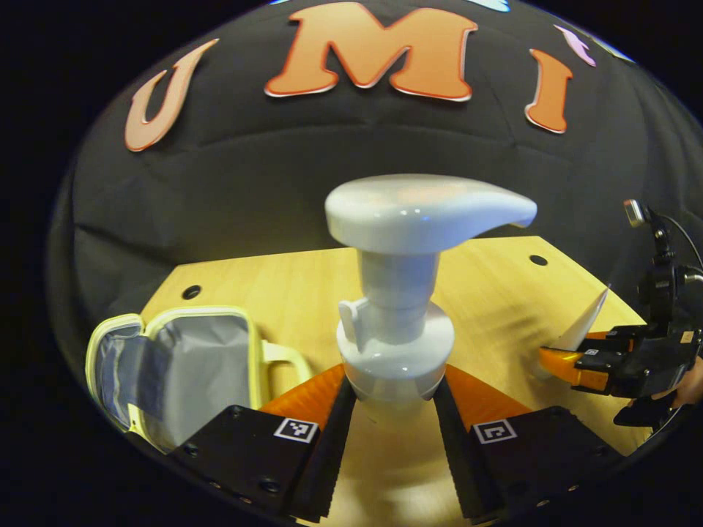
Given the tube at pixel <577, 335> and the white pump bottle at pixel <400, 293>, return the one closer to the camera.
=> white pump bottle
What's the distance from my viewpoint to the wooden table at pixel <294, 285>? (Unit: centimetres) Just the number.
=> 49.1
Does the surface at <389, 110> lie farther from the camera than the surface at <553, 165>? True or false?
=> false
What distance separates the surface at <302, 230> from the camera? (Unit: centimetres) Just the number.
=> 54.9
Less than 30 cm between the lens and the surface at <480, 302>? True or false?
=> false
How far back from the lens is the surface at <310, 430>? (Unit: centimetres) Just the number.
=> 6.8
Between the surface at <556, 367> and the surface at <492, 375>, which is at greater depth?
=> surface at <492, 375>
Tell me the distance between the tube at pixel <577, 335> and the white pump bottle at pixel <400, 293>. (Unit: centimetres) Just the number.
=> 29.1
